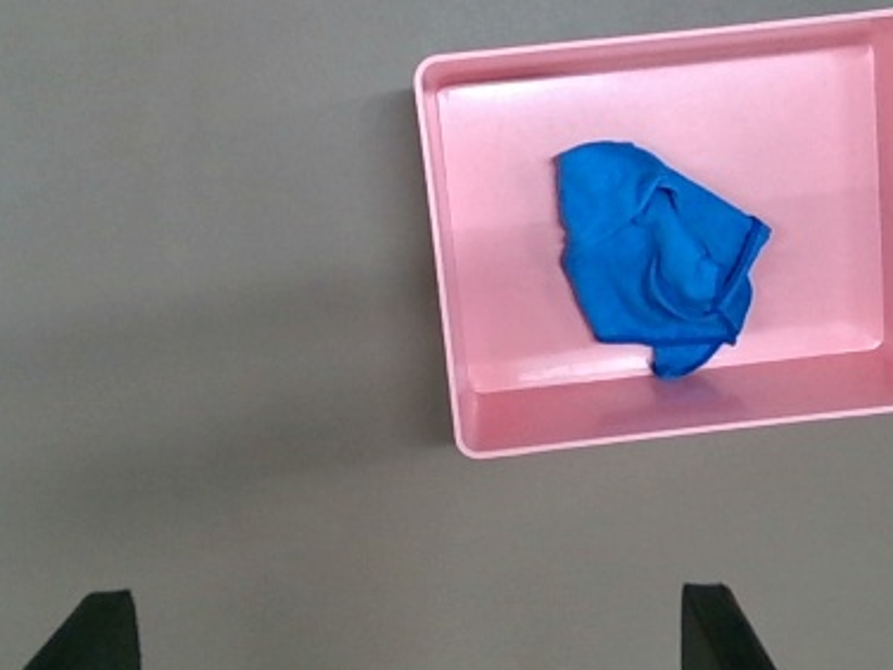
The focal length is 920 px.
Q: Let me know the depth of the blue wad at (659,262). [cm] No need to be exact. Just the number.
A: 62
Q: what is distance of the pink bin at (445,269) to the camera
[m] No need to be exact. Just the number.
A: 0.59
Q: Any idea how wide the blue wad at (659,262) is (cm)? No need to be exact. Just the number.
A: 15
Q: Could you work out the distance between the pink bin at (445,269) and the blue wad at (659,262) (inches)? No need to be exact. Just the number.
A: 6
